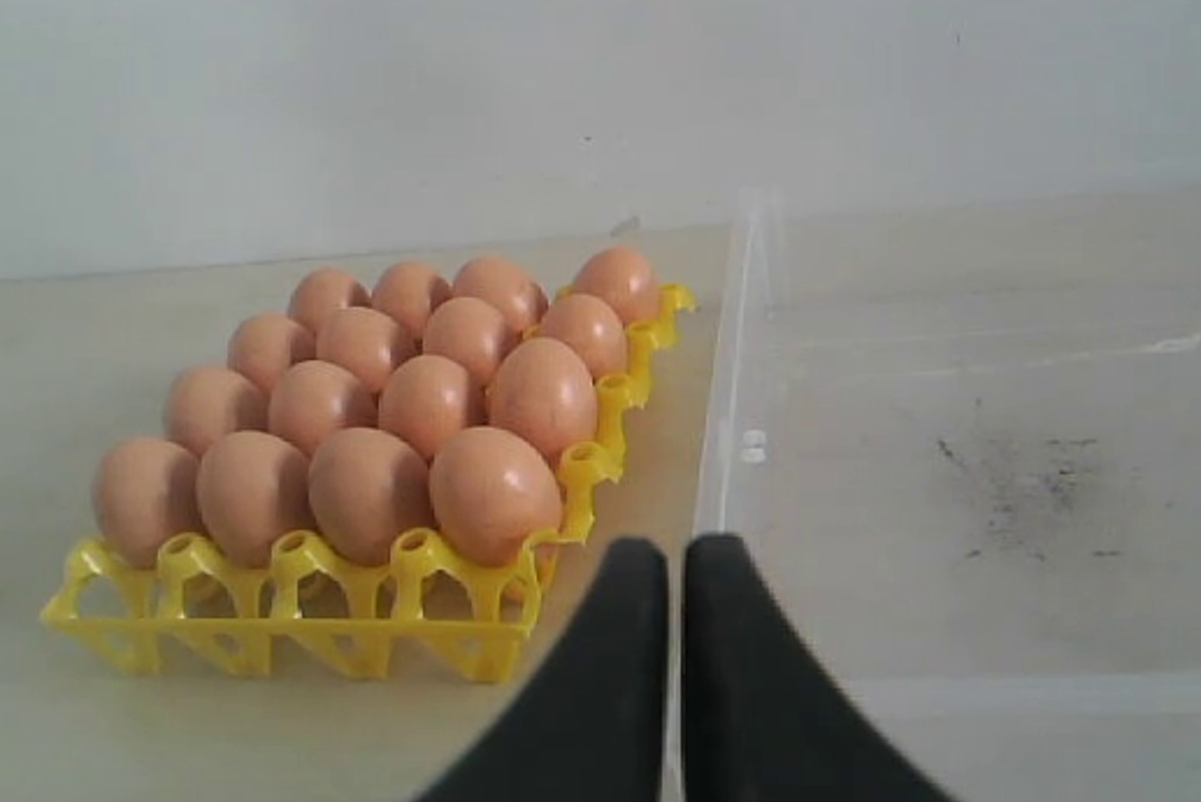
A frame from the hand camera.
The brown egg located at (x=493, y=491) width?

42 mm

What's the camera's distance to the brown egg located at (x=493, y=491)?

398 mm

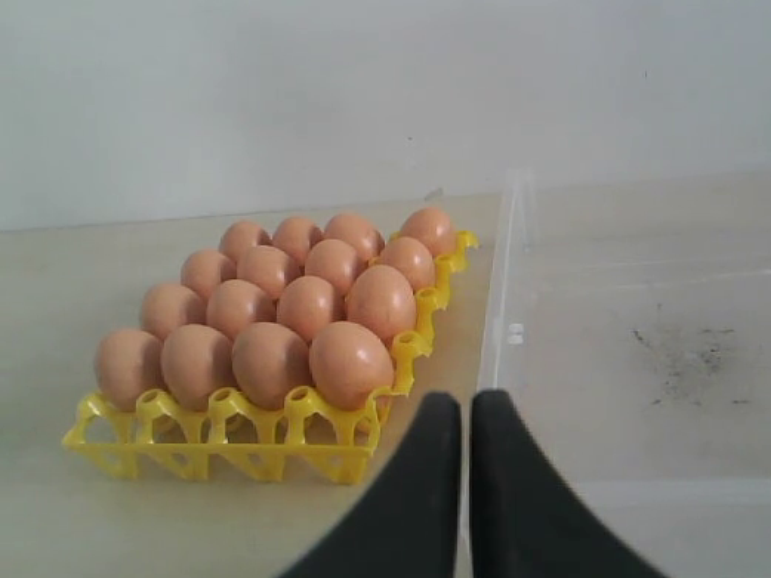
What's the camera's distance to the yellow tray located at (x=179, y=439)?

431 mm

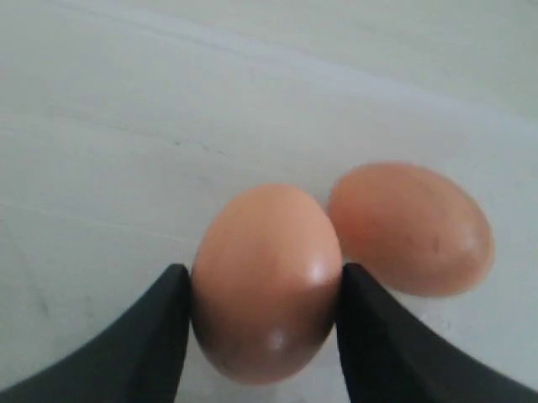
What's the camera's distance to the brown egg located at (x=267, y=270)?

101 mm

